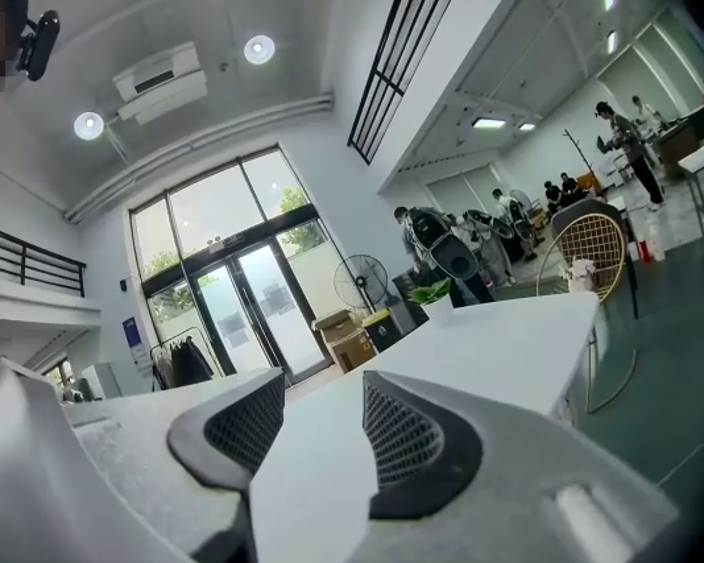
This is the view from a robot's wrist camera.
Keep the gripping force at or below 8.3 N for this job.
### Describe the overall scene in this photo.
A tilted wide-angle view shows a bright, high-ceilinged indoor space with tall glass doors, a white table and a potted plant. Several people are standing or sitting on the right side in the background. Two dark gripper fingers with textured pads reach in from the bottom.

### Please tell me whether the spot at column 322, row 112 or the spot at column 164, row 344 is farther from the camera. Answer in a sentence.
Between the spot at column 322, row 112 and the spot at column 164, row 344, the object deeper in the scene is the spot at column 322, row 112.

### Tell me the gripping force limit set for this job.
The gripping force limit is 8.3 N.

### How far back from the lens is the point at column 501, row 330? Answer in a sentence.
From the look of it, the point at column 501, row 330 is 0.43 m from the camera.

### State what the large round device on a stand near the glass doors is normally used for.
Moving air to cool people

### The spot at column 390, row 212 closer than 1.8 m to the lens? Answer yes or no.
No.

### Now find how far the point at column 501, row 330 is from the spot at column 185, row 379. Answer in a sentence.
The distance of the spot at column 185, row 379 from the point at column 501, row 330 is about 3.27 m.

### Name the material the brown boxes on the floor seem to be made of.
Cardboard

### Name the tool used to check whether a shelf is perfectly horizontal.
A spirit level

